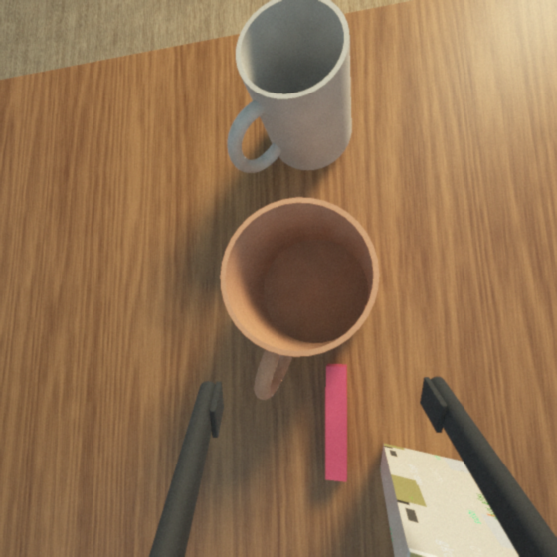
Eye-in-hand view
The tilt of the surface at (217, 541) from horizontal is 0 deg.
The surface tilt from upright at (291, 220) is 0 deg.
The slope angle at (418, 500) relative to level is 90 deg.
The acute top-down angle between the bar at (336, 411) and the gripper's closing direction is 88 deg.
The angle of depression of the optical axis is 76 deg.
